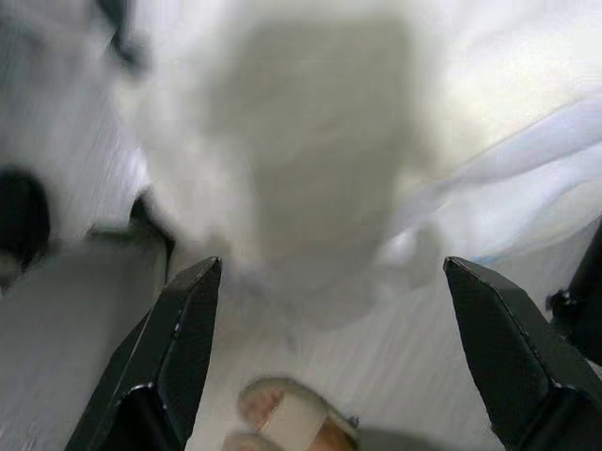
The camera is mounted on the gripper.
Operator: The spot at pixel x=354, y=437: less than 37 cm from camera? Return a boolean.
Robot: False
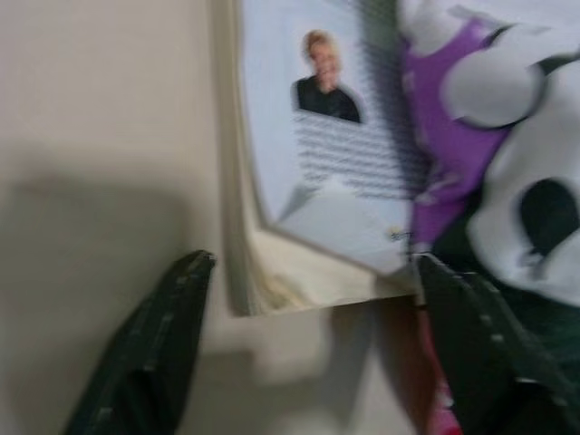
Operator: The spot at pixel x=329, y=351: less than 20 cm from camera? Return a boolean.
Robot: True
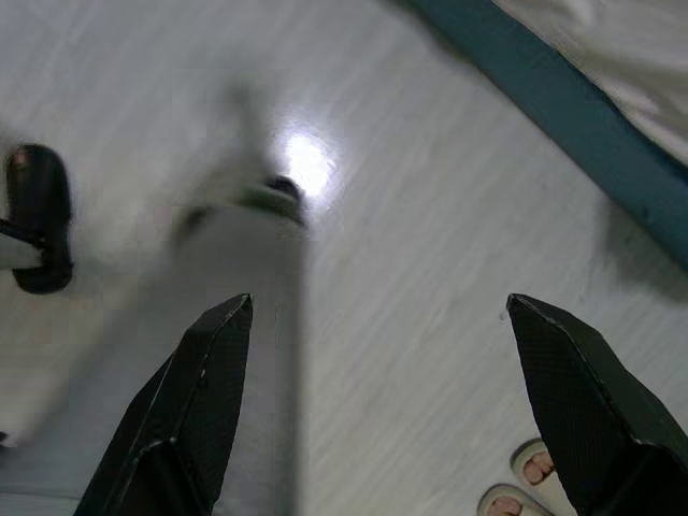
Operator: The spot at pixel x=42, y=137: less than 85 cm from camera? Return a boolean.
Robot: True
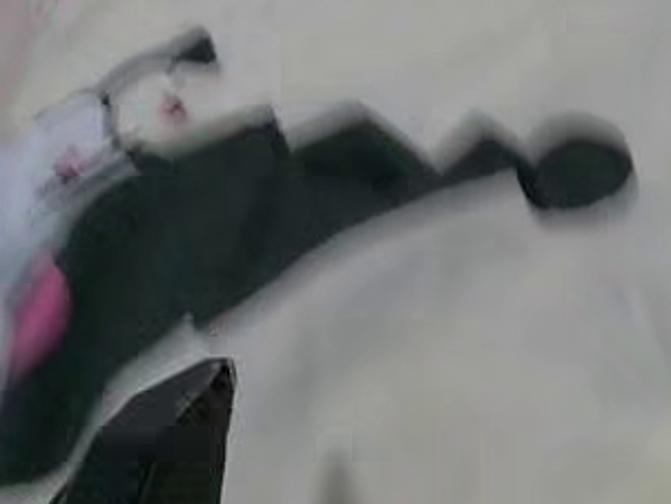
Operator: The spot at pixel x=177, y=101: less than 11 cm from camera? Return a boolean.
Robot: False
